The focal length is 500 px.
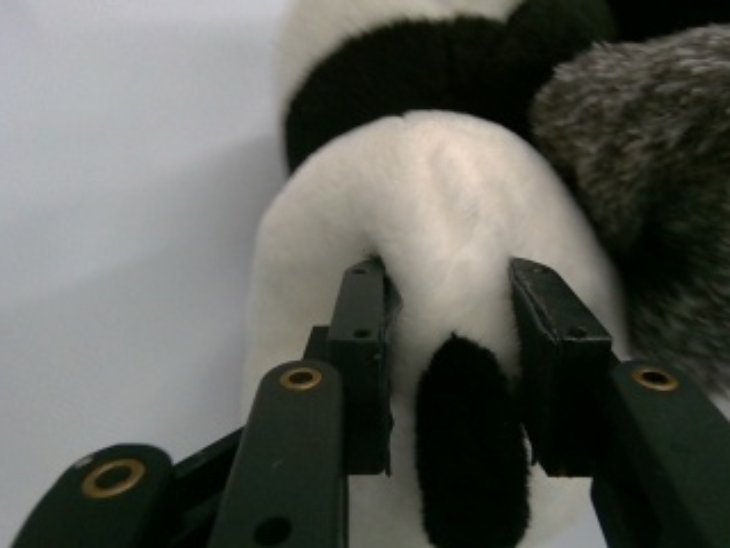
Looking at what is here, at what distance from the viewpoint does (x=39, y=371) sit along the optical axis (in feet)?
0.515

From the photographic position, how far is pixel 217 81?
253mm

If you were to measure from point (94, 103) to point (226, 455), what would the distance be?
196mm

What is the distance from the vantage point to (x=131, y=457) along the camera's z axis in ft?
0.205

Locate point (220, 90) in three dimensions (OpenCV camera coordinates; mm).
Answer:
(-71, -91, 250)

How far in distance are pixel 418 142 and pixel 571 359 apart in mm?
59

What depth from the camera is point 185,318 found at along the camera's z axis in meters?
0.185

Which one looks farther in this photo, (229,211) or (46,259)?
(229,211)

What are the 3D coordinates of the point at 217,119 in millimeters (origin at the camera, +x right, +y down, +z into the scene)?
(-69, -73, 240)

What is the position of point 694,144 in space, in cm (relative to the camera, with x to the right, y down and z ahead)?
(7.9, -3.1, 11.2)

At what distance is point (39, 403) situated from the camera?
153 millimetres

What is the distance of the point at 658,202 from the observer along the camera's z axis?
4.77 inches

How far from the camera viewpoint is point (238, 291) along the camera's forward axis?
7.89 inches

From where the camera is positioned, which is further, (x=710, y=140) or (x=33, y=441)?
(x=33, y=441)

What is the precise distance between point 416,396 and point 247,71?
0.752 feet

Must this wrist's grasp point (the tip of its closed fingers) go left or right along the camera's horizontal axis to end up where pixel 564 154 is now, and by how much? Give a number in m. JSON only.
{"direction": "right", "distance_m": 0.033}

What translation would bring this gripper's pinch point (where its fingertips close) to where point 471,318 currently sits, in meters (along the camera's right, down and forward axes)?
(0.001, 0.001, -0.020)

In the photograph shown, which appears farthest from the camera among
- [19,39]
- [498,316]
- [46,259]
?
[19,39]

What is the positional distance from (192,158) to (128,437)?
0.391ft

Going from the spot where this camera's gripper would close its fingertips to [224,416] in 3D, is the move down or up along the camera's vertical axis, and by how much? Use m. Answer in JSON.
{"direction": "down", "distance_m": 0.041}

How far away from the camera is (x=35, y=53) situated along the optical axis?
0.697 feet

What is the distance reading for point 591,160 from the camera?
0.394 feet

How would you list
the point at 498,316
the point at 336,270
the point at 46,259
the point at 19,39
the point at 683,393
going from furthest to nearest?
the point at 19,39 → the point at 46,259 → the point at 336,270 → the point at 498,316 → the point at 683,393

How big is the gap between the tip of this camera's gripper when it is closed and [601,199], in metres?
0.045

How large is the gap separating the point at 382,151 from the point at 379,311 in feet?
0.125

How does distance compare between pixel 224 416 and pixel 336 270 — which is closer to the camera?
pixel 336 270

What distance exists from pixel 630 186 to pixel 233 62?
217mm
